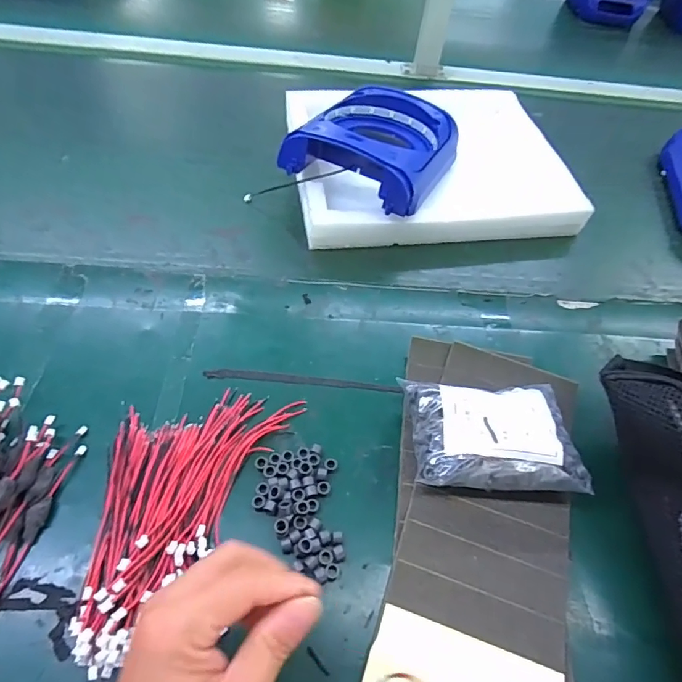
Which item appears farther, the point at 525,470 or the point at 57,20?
the point at 57,20

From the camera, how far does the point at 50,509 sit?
13.46 inches

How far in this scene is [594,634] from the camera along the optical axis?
0.32 metres

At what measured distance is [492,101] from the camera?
0.70m

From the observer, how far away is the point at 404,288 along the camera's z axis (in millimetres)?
511

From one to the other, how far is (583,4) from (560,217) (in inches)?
27.73

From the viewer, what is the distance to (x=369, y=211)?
1.707 feet

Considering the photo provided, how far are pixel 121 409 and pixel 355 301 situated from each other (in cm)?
24.5

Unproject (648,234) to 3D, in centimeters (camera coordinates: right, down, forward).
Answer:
(41.7, -14.5, 63.1)

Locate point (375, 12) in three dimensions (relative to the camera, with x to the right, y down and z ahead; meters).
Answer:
(0.078, -0.737, 1.041)

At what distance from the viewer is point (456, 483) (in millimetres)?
356

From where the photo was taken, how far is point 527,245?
1.930 feet

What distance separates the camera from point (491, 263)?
0.56 meters

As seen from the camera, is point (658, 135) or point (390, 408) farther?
point (658, 135)

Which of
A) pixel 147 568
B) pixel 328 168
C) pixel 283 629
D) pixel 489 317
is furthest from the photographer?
pixel 328 168

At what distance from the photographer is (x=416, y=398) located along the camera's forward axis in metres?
0.39

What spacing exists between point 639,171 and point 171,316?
699 millimetres

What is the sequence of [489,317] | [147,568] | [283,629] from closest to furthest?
[283,629], [147,568], [489,317]

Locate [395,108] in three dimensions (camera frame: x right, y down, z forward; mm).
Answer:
(70, -299, 597)

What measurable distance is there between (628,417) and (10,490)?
45.9cm

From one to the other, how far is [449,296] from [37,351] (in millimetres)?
409

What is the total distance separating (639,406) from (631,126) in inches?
25.30

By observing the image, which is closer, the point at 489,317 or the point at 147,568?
the point at 147,568
